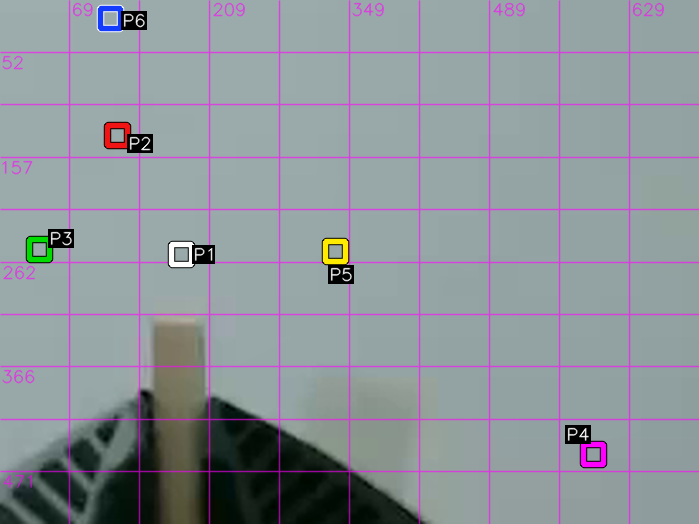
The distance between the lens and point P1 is 0.495 m.
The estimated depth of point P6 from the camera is 0.490 m.
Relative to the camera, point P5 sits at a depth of 0.517 m.
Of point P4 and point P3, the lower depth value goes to point P3.
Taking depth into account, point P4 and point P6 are 0.301 m apart.
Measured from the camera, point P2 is 0.488 m away.
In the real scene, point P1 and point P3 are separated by 0.061 m, point to point.
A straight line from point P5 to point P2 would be 0.110 m long.
